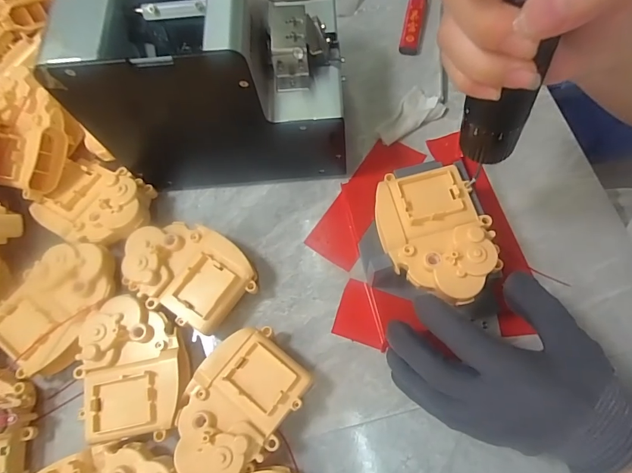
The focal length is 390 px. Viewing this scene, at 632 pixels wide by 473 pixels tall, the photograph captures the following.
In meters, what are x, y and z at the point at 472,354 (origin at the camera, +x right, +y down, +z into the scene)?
(0.090, 0.068, 0.217)

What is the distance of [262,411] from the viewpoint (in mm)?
259

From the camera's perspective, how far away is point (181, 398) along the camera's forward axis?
10.78 inches

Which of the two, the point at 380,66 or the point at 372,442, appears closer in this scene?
the point at 372,442

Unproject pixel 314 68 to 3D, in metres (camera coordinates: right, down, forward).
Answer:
(-0.001, -0.128, 0.302)

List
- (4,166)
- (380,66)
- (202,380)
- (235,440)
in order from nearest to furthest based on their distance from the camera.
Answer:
(235,440) < (202,380) < (4,166) < (380,66)

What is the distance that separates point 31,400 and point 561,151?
1.554ft

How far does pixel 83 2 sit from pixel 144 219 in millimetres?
151

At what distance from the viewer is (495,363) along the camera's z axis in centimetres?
21.1

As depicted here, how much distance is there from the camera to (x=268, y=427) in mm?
257

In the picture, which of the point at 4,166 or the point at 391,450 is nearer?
the point at 391,450

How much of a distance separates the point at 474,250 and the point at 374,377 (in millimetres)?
120

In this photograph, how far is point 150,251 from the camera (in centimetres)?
30.7

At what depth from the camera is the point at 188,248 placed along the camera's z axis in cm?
31.5

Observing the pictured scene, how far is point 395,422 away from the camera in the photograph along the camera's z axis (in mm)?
276

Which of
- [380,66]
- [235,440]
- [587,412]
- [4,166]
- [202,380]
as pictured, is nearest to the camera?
[587,412]

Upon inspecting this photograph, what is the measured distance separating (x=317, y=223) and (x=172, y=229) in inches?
4.67

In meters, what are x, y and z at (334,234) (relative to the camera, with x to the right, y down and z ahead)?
(0.017, -0.001, 0.336)

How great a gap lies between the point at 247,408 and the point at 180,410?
1.89 inches

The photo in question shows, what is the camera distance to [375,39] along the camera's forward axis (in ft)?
1.368

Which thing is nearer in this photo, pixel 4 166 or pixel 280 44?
pixel 280 44

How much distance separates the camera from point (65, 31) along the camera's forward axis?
0.800 feet

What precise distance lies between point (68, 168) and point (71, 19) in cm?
14.1
